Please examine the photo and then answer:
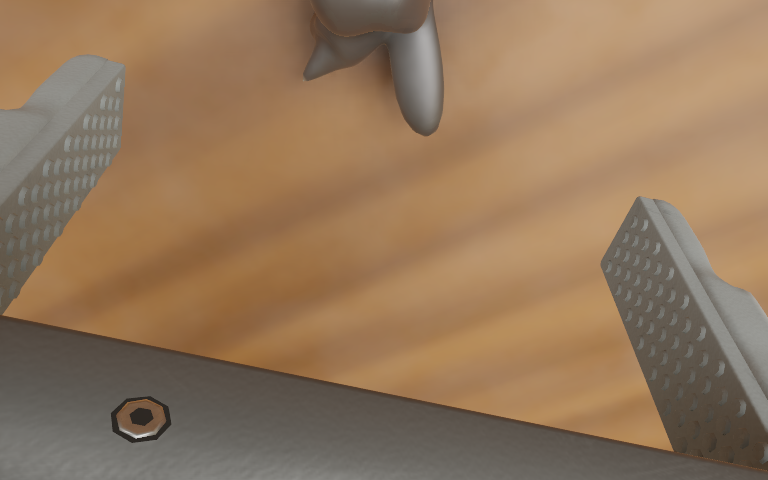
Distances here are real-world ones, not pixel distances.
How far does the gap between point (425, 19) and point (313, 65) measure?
0.145 ft

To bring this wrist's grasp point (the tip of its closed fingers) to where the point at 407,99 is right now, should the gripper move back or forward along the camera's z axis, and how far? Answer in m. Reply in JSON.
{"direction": "forward", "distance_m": 0.085}

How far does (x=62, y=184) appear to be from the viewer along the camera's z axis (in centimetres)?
11.6

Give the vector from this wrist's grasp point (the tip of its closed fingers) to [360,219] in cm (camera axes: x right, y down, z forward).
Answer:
(-1.0, 0.6, 14.6)

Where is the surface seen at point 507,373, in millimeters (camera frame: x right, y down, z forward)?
(62, 67, 348)

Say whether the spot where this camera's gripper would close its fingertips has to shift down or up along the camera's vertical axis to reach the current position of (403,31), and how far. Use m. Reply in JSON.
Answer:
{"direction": "up", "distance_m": 0.048}

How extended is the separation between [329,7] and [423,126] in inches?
2.46

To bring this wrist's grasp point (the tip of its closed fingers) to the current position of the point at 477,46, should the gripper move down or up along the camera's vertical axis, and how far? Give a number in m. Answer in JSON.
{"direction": "up", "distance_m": 0.056}

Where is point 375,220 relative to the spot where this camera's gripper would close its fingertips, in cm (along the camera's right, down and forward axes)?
(-0.3, 0.7, 14.6)

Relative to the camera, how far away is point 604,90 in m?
0.26

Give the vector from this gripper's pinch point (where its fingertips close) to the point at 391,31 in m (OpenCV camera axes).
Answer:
(0.003, -0.048, 0.058)

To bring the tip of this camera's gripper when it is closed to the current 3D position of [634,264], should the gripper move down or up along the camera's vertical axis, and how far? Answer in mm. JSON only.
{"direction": "down", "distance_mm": 20}

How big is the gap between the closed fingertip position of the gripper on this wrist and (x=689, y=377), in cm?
7.3

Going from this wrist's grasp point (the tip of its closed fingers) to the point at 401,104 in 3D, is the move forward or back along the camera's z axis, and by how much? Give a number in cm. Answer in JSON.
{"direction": "forward", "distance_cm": 8.8}

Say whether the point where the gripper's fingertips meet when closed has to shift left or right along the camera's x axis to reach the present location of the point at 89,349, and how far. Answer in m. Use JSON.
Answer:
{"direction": "left", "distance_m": 0.026}

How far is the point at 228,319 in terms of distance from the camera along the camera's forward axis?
0.33 metres

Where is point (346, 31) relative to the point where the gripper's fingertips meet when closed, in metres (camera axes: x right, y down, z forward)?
(-0.011, -0.047, 0.054)

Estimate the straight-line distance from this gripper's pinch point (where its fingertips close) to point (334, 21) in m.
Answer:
0.07

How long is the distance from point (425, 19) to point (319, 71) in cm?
4.4

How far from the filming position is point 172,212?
0.30 m
